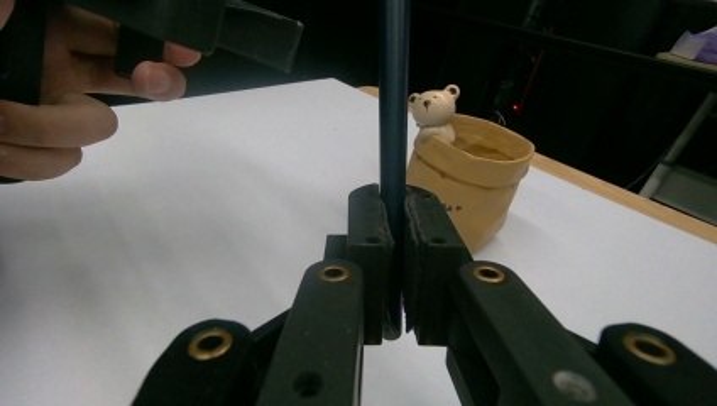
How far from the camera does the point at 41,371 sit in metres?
0.162

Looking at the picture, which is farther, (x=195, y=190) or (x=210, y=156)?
(x=210, y=156)

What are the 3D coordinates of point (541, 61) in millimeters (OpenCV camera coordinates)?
(890, -682, 1767)

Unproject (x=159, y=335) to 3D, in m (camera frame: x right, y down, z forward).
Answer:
(-0.099, 0.067, 0.183)

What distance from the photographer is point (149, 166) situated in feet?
1.020

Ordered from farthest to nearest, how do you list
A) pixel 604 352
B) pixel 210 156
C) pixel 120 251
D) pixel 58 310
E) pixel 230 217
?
1. pixel 210 156
2. pixel 230 217
3. pixel 120 251
4. pixel 58 310
5. pixel 604 352

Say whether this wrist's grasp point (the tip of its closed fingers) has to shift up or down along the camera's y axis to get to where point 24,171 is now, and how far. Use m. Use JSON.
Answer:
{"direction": "up", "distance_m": 0.020}

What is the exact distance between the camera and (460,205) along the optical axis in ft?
0.791

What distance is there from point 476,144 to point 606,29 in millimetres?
1489

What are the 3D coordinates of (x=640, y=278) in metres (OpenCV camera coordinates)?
(0.206, 0.055, 0.266)

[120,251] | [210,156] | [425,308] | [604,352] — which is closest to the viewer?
[604,352]

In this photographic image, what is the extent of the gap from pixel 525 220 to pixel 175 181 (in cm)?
29.2

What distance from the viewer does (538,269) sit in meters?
0.260

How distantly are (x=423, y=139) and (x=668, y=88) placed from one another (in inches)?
64.02

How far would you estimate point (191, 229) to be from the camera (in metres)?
0.252

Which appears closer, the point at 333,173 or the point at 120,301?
the point at 120,301

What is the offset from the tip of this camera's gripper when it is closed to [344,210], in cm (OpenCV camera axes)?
(-2.0, 0.0, 18.0)

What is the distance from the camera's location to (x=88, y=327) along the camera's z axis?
0.596 feet

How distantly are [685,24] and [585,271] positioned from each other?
141.8cm

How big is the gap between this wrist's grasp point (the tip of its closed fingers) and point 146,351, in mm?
143

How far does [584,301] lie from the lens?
23.9 centimetres

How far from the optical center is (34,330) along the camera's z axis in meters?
0.177

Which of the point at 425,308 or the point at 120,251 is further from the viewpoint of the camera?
the point at 120,251

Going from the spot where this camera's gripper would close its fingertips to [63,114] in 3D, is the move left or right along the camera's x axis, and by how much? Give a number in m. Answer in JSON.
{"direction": "left", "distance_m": 0.133}

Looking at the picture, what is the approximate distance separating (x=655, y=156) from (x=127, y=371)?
175.9 centimetres

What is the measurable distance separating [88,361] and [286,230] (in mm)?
131

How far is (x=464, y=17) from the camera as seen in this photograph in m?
1.169
